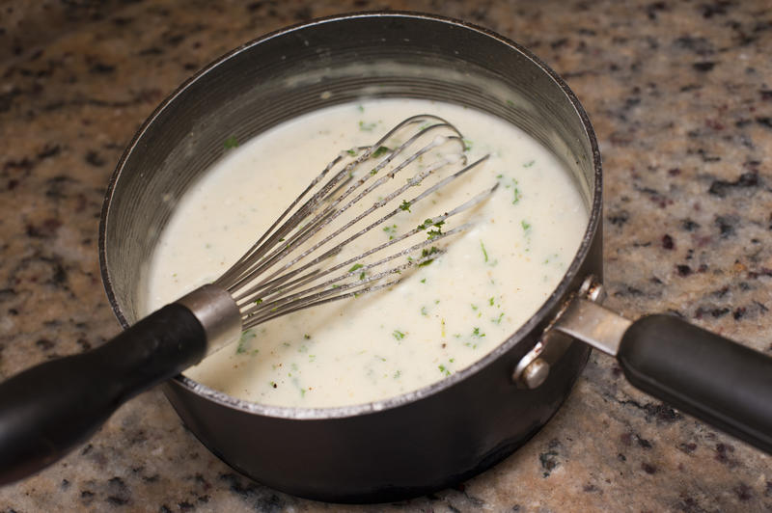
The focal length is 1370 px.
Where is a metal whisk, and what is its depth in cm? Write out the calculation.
Position in the image: (322, 203)
Opposite edges: (239, 310), (463, 142)
Size in pixels = √((463 − 239)² + (310 − 142)²) = 280 px
Real size ≈ 11.1 cm
Depth = focal length × real size / size in pixels = 1370 × 11.1 / 280 = 54.3 cm
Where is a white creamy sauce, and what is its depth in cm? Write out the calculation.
Position in the image: (392, 315)
Opposite edges: (149, 300), (585, 223)
Size in pixels = √((585 − 149)² + (300 − 223)²) = 443 px
Real size ≈ 17.2 cm
Depth = focal length × real size / size in pixels = 1370 × 17.2 / 443 = 53.2 cm
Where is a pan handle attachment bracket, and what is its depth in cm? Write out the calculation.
Position in the image: (563, 333)
Opposite edges: (516, 384), (605, 291)
Size in pixels = √((605 − 516)² + (384 − 291)²) = 129 px
Real size ≈ 4.2 cm
Depth = focal length × real size / size in pixels = 1370 × 4.2 / 129 = 44.6 cm
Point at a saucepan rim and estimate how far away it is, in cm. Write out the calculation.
Position in the image: (427, 389)
Opposite edges: (102, 281), (600, 188)
Size in pixels = √((600 − 102)² + (281 − 188)²) = 507 px
Real size ≈ 16.5 cm
Depth = focal length × real size / size in pixels = 1370 × 16.5 / 507 = 44.6 cm
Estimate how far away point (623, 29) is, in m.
0.646
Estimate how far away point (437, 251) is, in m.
0.540
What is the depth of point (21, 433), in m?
0.418
